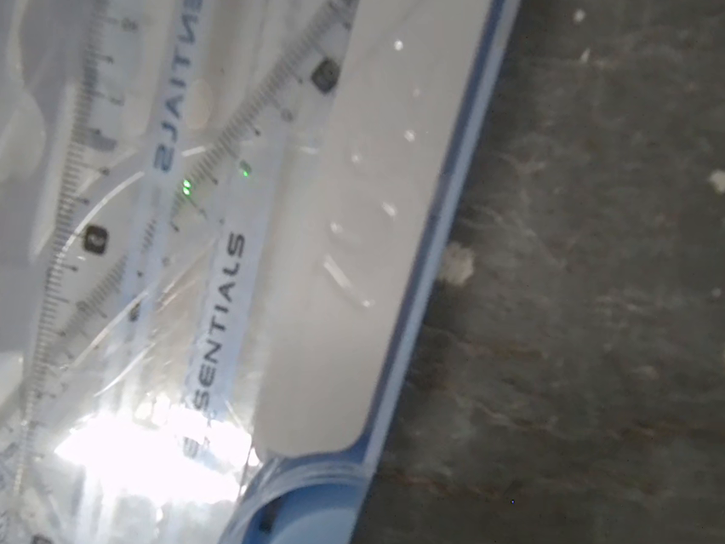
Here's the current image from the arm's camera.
Prompt: Can you tell how far the spot at pixel (x=481, y=294) is from the camera? (in cm)
Response: around 10.3 cm

Prompt: I need the actual distance from the spot at pixel (x=189, y=114) to the spot at pixel (x=14, y=146), not the on-screen one. (in cm)
Response: around 3.3 cm

Prompt: Would the spot at pixel (x=147, y=220) be more than 4.3 cm from the camera in this shot?
Response: yep

Prompt: Compute the depth of the spot at pixel (x=596, y=240) in camera coordinates. (in cm)
Response: around 10.1 cm

Prompt: Please tell me the depth of the spot at pixel (x=590, y=20) as seen from the camera. (in cm)
Response: around 10.1 cm

Prompt: I'd like to know the distance between the spot at pixel (x=590, y=20) and the spot at pixel (x=481, y=294). (in cm)
Response: around 4.5 cm

Prompt: What is the true 3D distance from the spot at pixel (x=605, y=467) to the spot at pixel (x=147, y=220)? (in cm)
Response: around 8.7 cm

Prompt: distance camera the spot at pixel (x=14, y=146)
(in cm)
Response: around 9.5 cm

